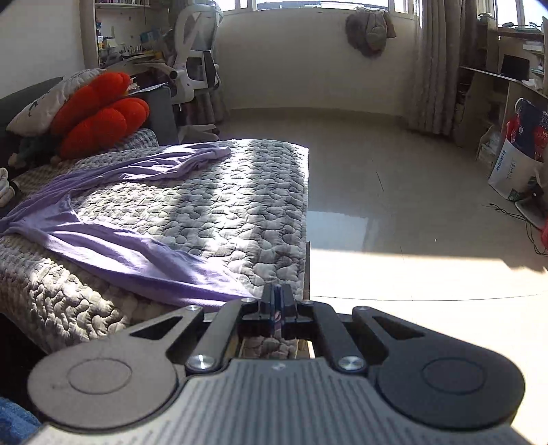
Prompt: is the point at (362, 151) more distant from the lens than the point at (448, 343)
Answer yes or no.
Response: yes

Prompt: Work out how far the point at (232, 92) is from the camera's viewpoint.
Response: Its depth is about 7 ft.

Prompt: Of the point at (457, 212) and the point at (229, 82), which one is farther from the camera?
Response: That's the point at (229, 82).

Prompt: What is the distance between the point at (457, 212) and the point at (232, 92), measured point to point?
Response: About 7 ft.

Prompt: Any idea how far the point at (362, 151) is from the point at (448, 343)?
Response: Best guess: 5 ft.

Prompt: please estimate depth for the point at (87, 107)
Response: Maybe 2 ft.

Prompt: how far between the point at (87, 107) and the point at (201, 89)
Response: It's about 3 ft.

